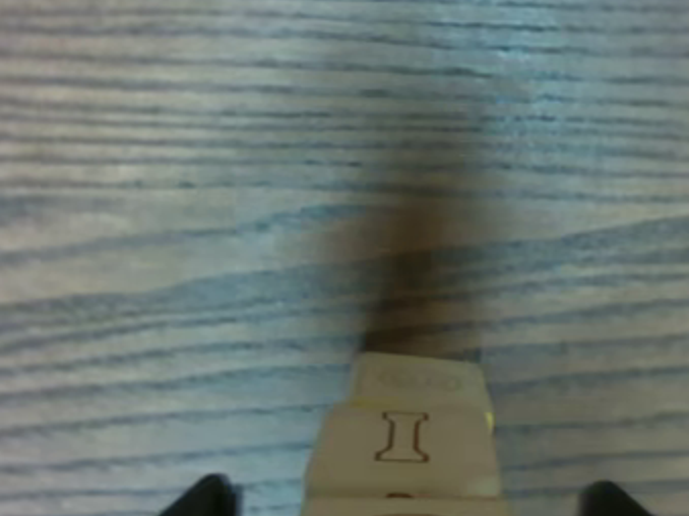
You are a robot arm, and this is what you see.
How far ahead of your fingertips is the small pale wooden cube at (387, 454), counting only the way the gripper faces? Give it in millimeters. 13mm
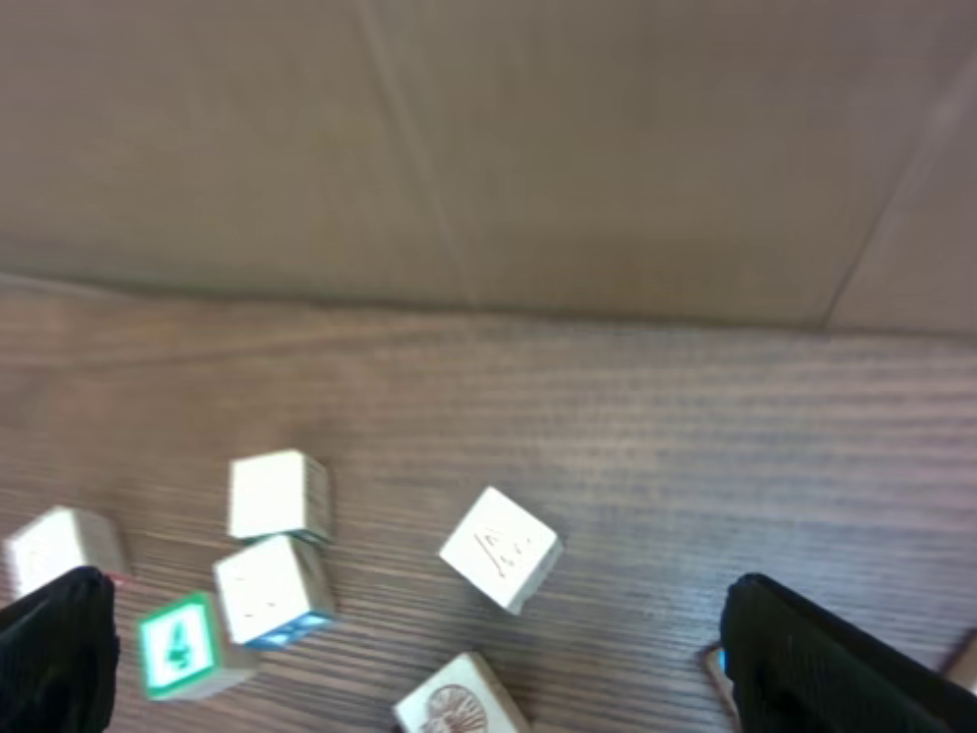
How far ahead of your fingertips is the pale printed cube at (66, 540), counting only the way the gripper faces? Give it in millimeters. 142mm
